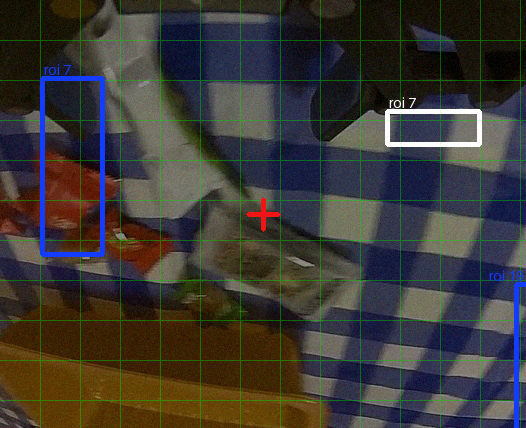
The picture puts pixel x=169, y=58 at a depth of nineteen centimetres.
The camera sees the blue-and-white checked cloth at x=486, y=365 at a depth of twenty-eight centimetres.
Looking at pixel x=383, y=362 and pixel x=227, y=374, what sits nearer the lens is pixel x=227, y=374.
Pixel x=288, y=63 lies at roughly eighteen centimetres from the camera.
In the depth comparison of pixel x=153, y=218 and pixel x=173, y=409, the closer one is pixel x=153, y=218.
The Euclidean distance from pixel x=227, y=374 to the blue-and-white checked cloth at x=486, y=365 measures nineteen centimetres.
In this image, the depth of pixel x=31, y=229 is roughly twenty-eight centimetres.
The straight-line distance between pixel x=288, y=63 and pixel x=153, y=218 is twelve centimetres.
